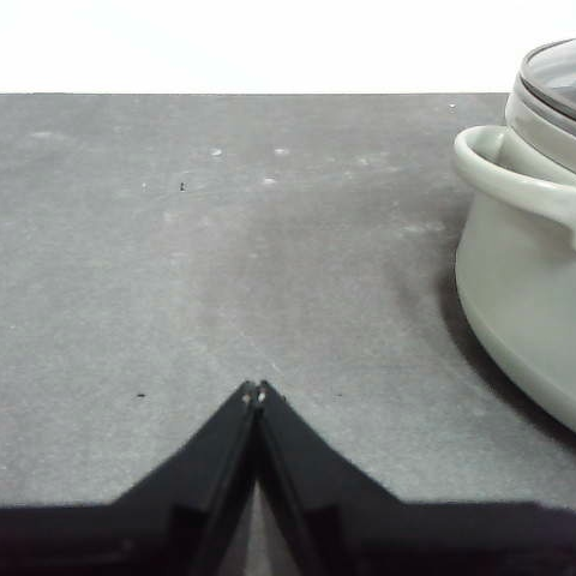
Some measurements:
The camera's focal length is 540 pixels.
1. lateral/vertical alignment correction for the pot seen at <543, 252>
11.6 centimetres to the right; 0.8 centimetres up
2. Given the gripper's current pointing direction, how far ahead of the fingertips is the pot seen at <543, 252>?
9.8 centimetres
